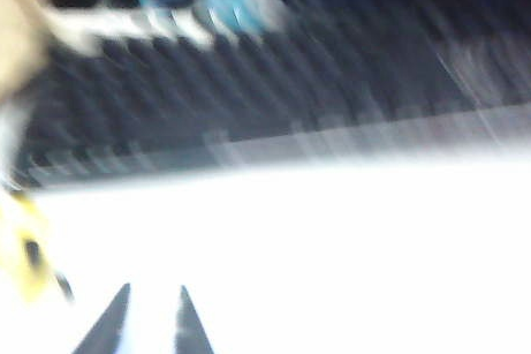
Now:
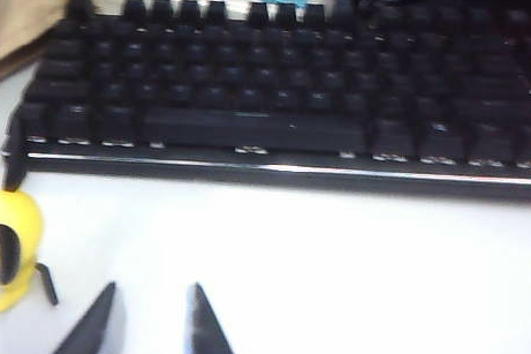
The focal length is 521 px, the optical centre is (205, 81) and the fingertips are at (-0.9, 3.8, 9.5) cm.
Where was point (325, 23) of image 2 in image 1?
[265, 28]
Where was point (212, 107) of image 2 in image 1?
[188, 121]
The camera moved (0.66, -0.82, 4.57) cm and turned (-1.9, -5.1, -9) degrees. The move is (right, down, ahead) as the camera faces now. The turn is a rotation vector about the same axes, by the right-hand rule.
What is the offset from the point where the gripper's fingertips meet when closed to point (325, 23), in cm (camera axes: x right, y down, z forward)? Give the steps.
In image 1: (265, 28)
Lens distortion: small
Without the rotation = (265, 28) rotated by (1.9, 5.1, 9) degrees = (322, 24)
Shift in x = 322 - 325 = -3 px, too small to triangulate
Depth ≈ 33.8 cm
Right of the camera = (x - centre x) * depth / focal length = (325 - 205) * 33.8 / 521 = 7.8 cm
Down from the camera = (y - centre y) * depth / focal length = (23 - 81) * 33.8 / 521 = -3.8 cm
Offset = (right, down, depth) - fingertips = (7.8, -3.8, 33.8) - (-0.9, 3.8, 9.5) = (8.7, -7.6, 24.3) cm
Between the fingers? no
